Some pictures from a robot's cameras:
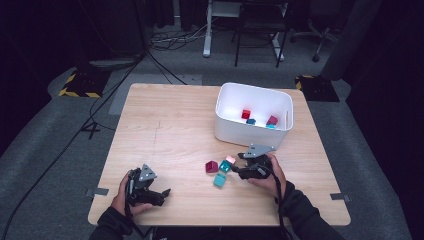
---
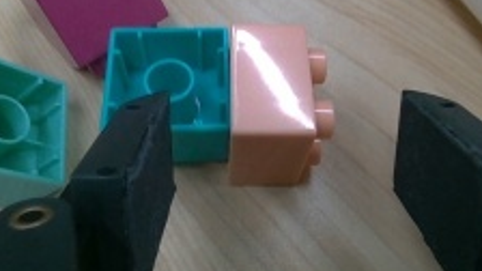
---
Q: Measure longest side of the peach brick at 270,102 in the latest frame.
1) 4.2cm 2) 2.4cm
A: 1)
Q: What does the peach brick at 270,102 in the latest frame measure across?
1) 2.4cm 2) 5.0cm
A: 1)
